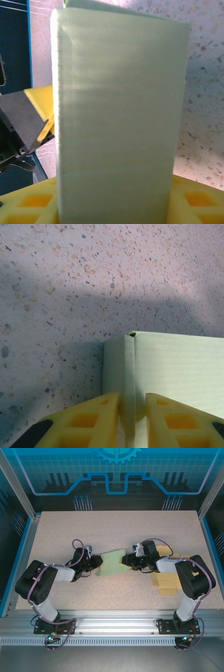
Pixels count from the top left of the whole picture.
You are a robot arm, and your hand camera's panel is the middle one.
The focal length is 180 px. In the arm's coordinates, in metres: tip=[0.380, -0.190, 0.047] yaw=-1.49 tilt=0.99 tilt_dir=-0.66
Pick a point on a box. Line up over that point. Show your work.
Box: pixel (199, 378)
Spot straight below the gripper: (132, 402)
Error right in the picture ≈ 0.045 m
Error up in the picture ≈ 0.012 m
Picture right, in the arm's axes = (cos(yaw), sin(yaw)) = (cos(-1.49), sin(-1.49)) = (0.081, -0.997)
Picture up, in the arm's axes = (-sin(yaw), cos(yaw)) = (0.997, 0.081)
Move = error right · picture right + error up · picture up = 0.045 · (0.081, -0.997) + 0.012 · (0.997, 0.081) = (0.016, -0.044) m
Goal = tip + move = (0.380, -0.190) + (0.016, -0.044) = (0.396, -0.234) m
Length of the move = √(0.016² + (-0.044)²) = 0.047 m
Already lined up (within 0.02 m)? 0.047 ≥ 0.02, so no
